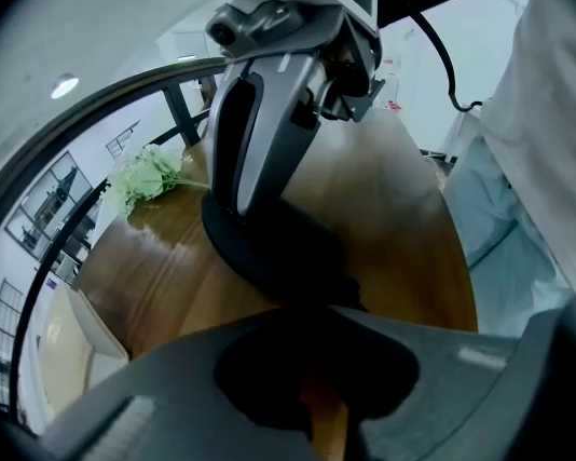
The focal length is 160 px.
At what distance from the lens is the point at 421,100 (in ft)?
3.824

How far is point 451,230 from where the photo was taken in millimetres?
127

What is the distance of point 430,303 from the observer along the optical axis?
9.6 cm

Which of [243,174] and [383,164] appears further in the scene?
[383,164]

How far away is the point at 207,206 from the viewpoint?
0.443ft

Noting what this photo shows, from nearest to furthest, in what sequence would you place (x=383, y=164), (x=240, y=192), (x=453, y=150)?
1. (x=240, y=192)
2. (x=383, y=164)
3. (x=453, y=150)

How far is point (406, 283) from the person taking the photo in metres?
0.112

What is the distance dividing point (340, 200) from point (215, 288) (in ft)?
0.534

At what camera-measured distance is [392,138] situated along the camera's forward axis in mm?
274

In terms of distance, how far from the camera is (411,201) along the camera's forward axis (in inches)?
6.39

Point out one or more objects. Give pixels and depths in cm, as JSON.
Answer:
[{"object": "case", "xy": [279, 258], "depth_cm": 11.1}]

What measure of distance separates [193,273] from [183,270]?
16 mm

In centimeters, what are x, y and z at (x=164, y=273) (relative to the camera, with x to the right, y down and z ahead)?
(-14.2, 5.0, 16.4)

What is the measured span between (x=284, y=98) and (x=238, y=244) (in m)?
0.096

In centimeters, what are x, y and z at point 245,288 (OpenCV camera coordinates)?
(-3.8, 5.1, 13.9)

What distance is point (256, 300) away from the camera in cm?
13.1

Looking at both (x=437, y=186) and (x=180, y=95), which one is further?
(x=180, y=95)

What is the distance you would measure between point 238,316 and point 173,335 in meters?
0.070
